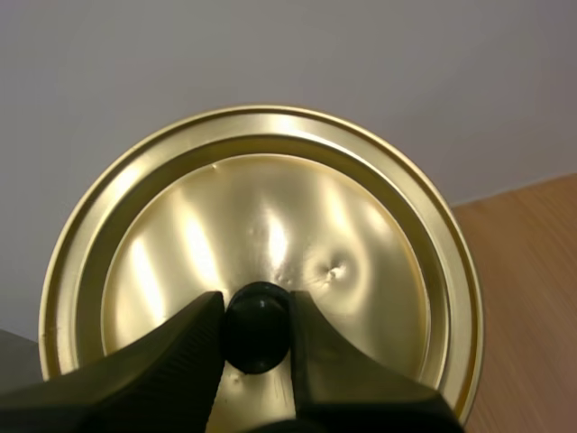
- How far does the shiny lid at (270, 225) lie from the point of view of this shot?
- 0.145 m
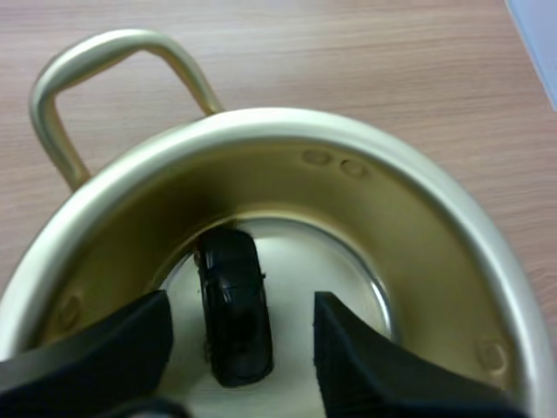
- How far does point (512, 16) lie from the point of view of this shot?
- 0.239 m
